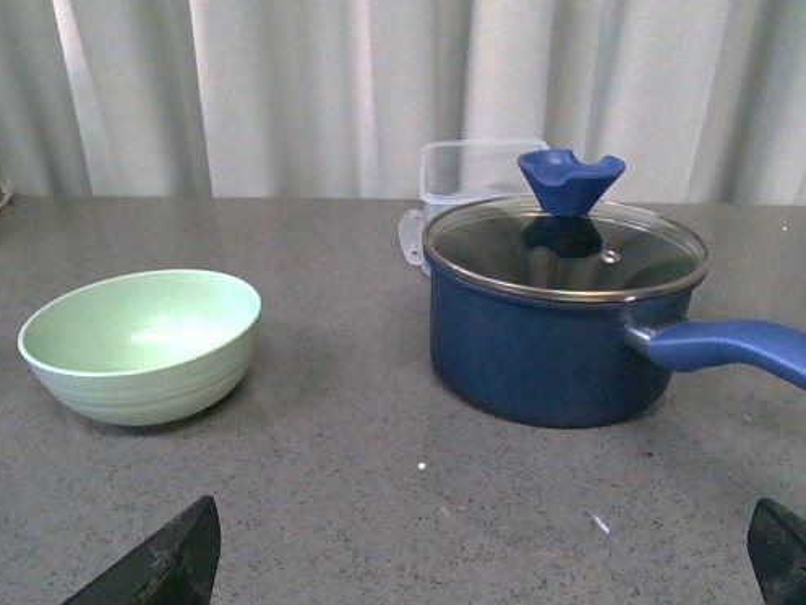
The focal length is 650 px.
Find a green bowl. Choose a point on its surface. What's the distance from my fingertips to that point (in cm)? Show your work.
Where the fingertips would meet: pixel (468, 514), depth ~ 10.0 cm
Green bowl: pixel (137, 349), depth ~ 43.2 cm
Ahead = object depth - fingertip depth = 43.2 - 10.0 = 33.2 cm
Right of the fingertips ~ -19.6 cm
Down from the fingertips ~ -3.6 cm
Total distance = sqrt(ahead**2 + right**2 + down**2) = sqrt(33.2**2 + (-19.6)**2 + (-3.6)**2) = 38.7 cm
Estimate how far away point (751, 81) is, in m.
0.737
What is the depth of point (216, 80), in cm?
71.4
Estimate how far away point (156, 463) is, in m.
0.355
